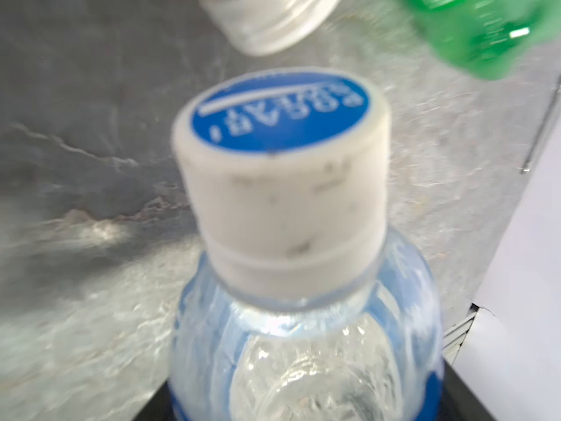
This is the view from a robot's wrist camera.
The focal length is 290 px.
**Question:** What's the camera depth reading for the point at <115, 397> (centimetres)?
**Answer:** 13.7 cm

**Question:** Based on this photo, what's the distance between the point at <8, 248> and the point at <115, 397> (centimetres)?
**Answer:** 7.8 cm

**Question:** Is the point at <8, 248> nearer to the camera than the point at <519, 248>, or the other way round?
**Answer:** the point at <8, 248>

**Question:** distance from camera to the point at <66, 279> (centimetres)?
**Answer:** 10.5 cm

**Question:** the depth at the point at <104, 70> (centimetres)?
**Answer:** 8.6 cm

